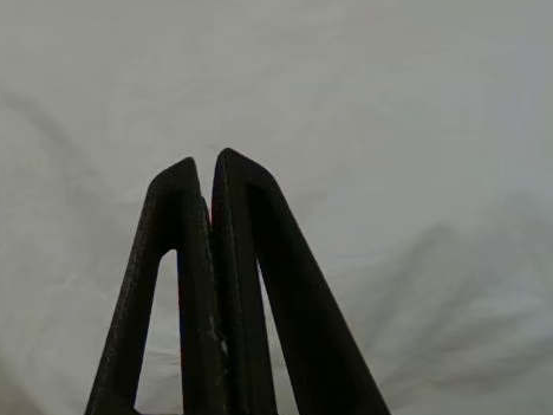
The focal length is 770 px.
How far off is the surface at x=456, y=179 from whoever took this picture?
Options: 55.1 inches | 7.1 inches | 14.1 inches | 27.9 inches
14.1 inches
camera to the surface at x=58, y=114 distance pls
Options: 8.5 inches | 13.8 inches
13.8 inches
How far away from the viewer does the surface at x=132, y=185 sit?
Options: 1.6 inches | 13.5 inches | 3.3 inches | 6.7 inches
13.5 inches
